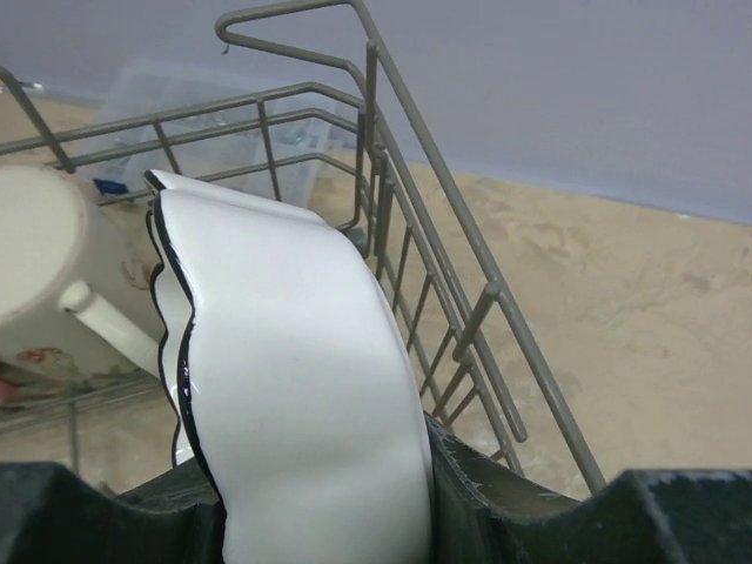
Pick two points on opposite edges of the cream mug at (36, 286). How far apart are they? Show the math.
True size ≈ 10.8 cm
Endpoints: (8, 363), (77, 177)
Size in the image = sqrt((77 - 8)^2 + (363 - 177)^2) = 198 px
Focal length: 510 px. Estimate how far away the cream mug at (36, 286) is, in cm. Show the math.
Depth = focal length * true size / size in the image = 510 * 10.8 / 198 = 27.8 cm
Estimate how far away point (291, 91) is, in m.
0.302
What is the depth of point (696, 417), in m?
0.380
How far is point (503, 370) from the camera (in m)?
0.393
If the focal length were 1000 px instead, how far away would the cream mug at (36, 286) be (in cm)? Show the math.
Depth = focal length * true size / size in the image = 1000 * 10.8 / 198 = 54.5 cm
